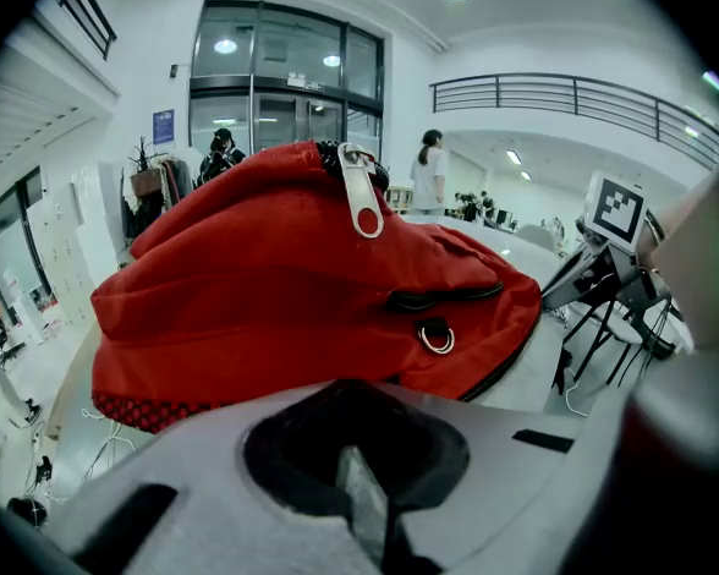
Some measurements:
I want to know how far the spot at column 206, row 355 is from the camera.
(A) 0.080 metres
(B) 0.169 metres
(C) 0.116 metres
(A) 0.080 metres
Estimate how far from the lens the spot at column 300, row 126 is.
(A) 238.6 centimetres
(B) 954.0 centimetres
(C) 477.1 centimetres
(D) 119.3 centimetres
(A) 238.6 centimetres
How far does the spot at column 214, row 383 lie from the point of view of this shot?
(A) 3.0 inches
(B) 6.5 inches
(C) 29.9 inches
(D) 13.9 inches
(A) 3.0 inches
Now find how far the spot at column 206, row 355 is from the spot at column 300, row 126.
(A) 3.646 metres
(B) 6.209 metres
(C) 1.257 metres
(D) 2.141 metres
(A) 3.646 metres
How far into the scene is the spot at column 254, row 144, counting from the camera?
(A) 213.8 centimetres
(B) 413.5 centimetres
(A) 213.8 centimetres
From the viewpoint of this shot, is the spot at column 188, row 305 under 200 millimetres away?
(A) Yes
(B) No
(A) Yes
